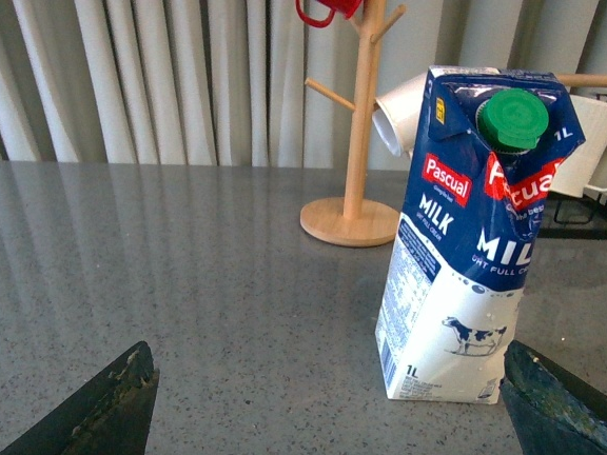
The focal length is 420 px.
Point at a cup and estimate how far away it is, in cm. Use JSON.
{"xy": [396, 116], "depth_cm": 42.6}
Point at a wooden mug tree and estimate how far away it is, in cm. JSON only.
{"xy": [357, 221], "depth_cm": 50.0}
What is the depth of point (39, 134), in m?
0.71
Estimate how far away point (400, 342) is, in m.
0.28
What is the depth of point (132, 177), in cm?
65.2
